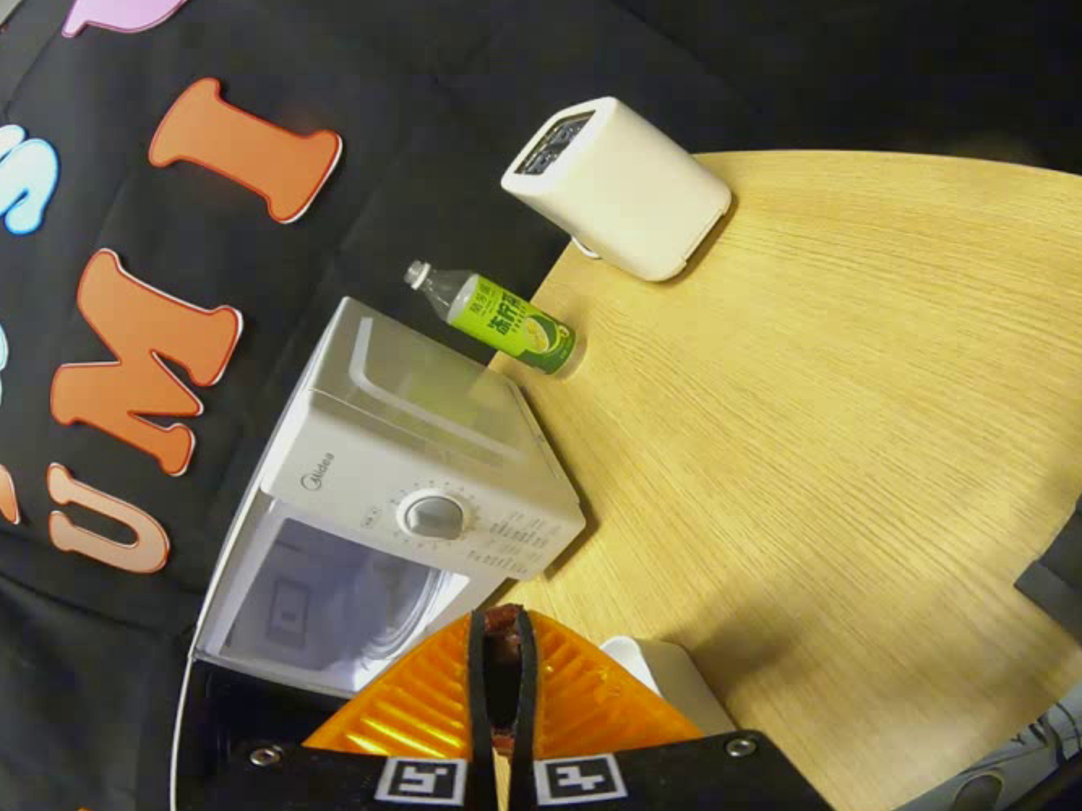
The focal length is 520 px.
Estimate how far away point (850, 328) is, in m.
0.281
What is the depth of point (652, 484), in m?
0.380
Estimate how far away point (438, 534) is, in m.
0.344
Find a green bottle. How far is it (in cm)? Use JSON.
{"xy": [503, 318], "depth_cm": 51.3}
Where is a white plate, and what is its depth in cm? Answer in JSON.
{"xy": [669, 673], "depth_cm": 21.7}
